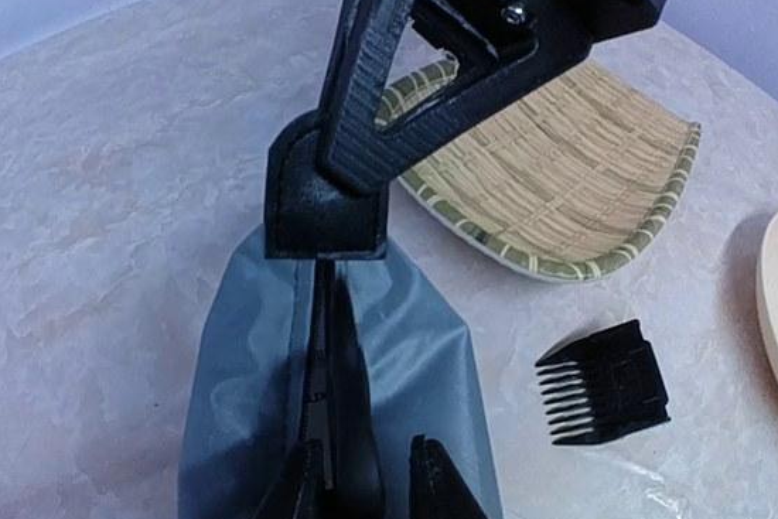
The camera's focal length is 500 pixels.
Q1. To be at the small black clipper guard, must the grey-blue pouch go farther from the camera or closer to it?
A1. farther

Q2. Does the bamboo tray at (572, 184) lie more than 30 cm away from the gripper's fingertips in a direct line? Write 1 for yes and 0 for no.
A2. 0

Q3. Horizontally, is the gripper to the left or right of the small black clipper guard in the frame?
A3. left

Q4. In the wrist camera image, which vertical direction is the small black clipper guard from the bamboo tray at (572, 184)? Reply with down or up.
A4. down

